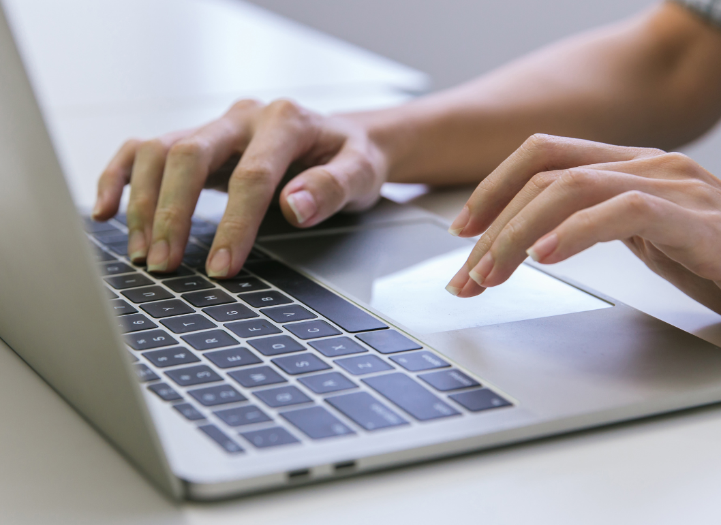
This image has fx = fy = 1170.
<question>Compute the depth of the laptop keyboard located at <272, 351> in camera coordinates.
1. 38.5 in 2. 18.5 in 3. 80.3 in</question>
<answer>2</answer>
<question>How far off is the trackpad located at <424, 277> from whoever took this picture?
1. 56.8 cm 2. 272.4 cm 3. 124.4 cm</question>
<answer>1</answer>
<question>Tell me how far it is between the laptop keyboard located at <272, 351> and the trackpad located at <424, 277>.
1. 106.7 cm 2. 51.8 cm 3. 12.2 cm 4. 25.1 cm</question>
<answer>3</answer>
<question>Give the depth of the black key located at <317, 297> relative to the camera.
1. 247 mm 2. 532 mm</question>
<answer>2</answer>
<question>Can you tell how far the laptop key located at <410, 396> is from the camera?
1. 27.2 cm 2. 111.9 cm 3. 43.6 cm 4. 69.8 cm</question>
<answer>3</answer>
